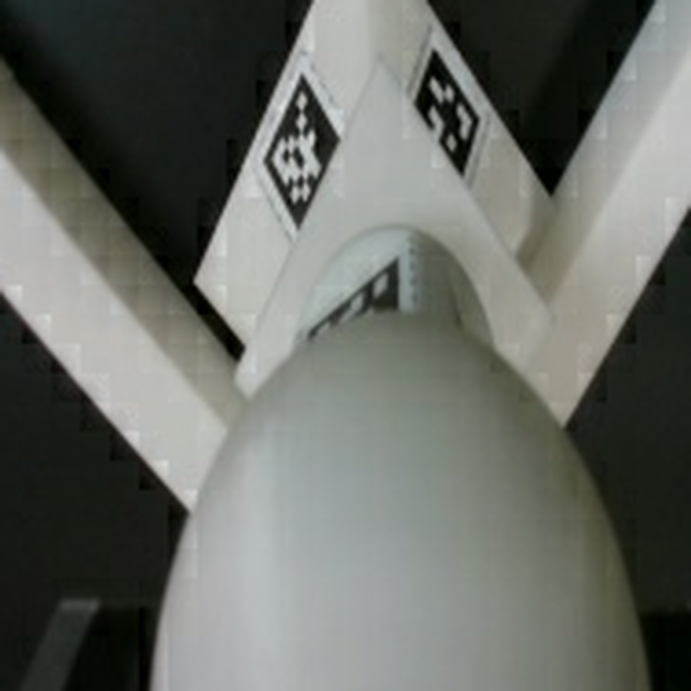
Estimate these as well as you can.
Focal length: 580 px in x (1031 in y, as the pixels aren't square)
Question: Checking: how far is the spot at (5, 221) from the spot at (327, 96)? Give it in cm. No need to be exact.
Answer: 9

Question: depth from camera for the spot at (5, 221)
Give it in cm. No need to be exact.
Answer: 16

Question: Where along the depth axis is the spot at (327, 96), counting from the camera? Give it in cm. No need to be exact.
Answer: 17

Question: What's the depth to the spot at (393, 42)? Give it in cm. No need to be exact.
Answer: 17

